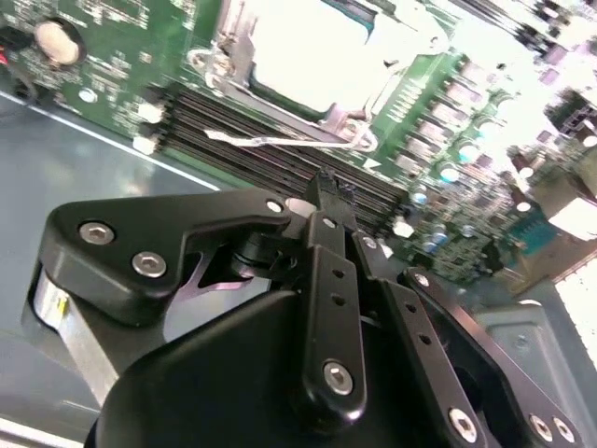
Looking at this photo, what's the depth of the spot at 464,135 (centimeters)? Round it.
18 cm
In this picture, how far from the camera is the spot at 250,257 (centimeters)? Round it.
11 cm
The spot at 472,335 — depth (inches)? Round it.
4 in
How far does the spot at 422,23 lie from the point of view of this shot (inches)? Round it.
6 in
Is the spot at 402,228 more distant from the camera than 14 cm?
Yep
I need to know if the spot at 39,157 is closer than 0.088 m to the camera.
Nope
